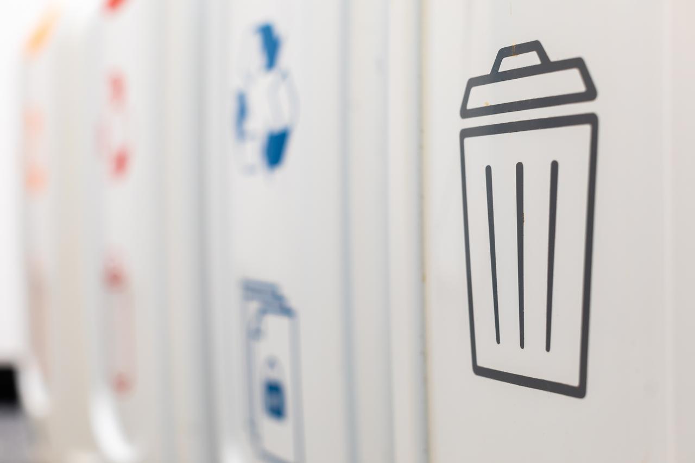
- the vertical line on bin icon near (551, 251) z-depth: 455 mm
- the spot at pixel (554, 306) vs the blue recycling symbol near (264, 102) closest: the spot at pixel (554, 306)
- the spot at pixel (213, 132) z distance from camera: 698 mm
